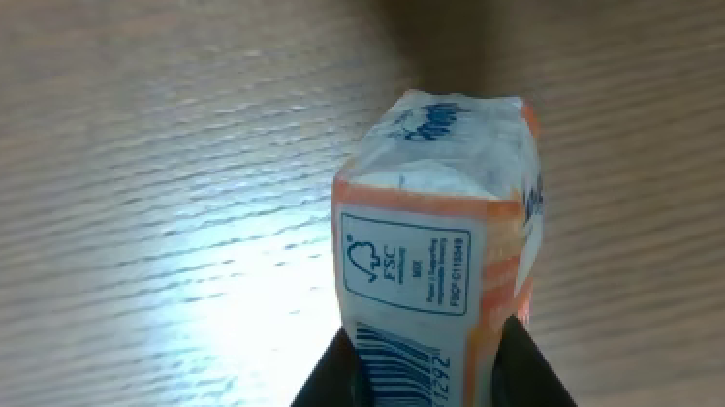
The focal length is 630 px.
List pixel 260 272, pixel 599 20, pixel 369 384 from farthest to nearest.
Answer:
pixel 260 272 → pixel 599 20 → pixel 369 384

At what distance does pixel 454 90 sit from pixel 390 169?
0.104 meters

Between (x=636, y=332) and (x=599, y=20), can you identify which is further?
(x=636, y=332)

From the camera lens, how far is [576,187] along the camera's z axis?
18.4cm

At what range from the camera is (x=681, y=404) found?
208 millimetres

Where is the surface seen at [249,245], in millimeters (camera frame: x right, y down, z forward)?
(-32, 12, 189)

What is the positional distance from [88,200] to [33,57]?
4.1 centimetres

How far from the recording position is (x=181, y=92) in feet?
0.574

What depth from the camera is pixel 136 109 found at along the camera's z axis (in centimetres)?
17.7

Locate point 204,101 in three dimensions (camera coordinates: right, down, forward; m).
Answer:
(-0.043, -0.028, 0.176)

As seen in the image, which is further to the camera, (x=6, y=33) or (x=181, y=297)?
(x=181, y=297)

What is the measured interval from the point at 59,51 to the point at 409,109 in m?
0.117

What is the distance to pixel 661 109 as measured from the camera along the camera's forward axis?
6.94 inches

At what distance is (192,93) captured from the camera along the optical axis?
17.5 centimetres

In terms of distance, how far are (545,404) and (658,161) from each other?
13.7 cm

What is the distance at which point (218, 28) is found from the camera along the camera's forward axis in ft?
0.556

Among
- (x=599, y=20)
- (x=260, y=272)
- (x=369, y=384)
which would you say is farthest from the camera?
(x=260, y=272)

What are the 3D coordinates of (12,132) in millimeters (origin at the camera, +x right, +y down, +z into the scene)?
(-95, -20, 179)

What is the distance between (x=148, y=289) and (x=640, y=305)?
0.494 ft

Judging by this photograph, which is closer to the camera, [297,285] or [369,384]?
[369,384]

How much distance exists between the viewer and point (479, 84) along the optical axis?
6.86 inches

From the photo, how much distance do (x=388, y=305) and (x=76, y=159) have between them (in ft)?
0.438

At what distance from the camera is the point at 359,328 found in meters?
0.081
